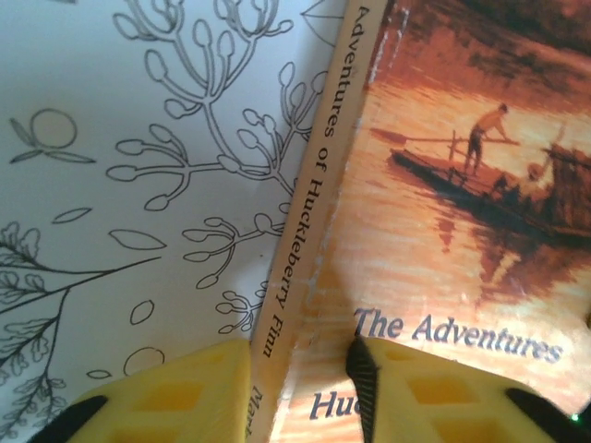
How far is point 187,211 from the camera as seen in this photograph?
0.262ft

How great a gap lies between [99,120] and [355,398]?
0.091 metres

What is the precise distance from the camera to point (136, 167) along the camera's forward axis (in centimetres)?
7.1

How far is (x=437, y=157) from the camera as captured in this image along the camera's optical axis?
8.4 centimetres

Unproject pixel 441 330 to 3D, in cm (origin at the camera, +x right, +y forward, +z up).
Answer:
(4.0, 10.1, -3.1)

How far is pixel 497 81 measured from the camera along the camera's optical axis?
0.271 feet

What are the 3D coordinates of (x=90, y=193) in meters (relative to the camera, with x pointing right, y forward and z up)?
(-0.040, 0.068, 0.005)

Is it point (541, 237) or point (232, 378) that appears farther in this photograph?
point (541, 237)

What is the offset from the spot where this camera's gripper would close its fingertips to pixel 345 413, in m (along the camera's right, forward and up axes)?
(0.011, 0.004, -0.018)

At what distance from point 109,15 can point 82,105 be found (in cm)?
1.6

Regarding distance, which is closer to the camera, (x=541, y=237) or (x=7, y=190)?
(x=7, y=190)

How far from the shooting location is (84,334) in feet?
0.246

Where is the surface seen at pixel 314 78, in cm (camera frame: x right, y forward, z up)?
(0.4, 8.7, 3.5)

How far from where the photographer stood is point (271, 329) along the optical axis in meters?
0.092

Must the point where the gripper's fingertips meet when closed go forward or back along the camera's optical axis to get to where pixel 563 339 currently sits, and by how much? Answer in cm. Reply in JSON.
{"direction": "forward", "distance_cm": 2.3}

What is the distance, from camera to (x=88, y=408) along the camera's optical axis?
0.060 metres

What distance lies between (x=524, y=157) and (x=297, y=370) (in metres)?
0.078

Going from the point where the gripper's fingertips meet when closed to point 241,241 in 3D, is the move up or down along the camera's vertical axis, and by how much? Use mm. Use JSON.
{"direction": "up", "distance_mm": 30}

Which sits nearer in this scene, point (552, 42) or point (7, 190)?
point (7, 190)

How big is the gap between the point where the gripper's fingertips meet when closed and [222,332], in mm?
22

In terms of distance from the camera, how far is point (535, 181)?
0.093 m

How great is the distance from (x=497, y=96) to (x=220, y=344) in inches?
3.45

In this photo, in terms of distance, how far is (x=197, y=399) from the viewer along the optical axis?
65 millimetres

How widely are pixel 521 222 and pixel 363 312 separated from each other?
50 mm

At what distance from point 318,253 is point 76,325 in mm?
53
